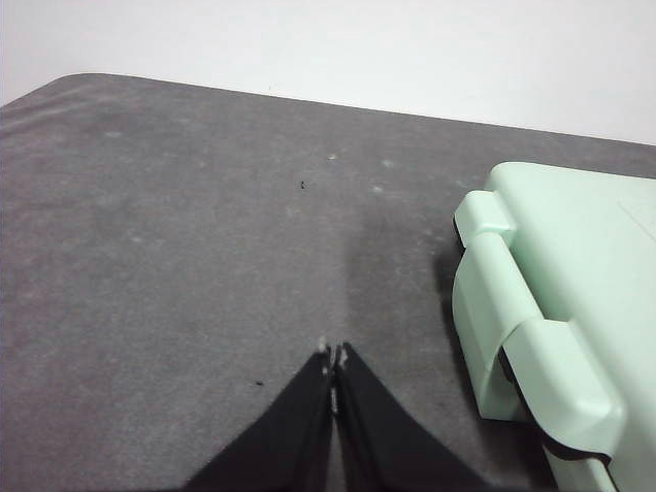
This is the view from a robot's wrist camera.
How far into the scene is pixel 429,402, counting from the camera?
25.6 cm
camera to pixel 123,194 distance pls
39.7 cm
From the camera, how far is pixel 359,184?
47.2 cm
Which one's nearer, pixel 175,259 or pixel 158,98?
pixel 175,259
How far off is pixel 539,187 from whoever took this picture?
30.3 cm
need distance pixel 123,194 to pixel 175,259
10.5 cm
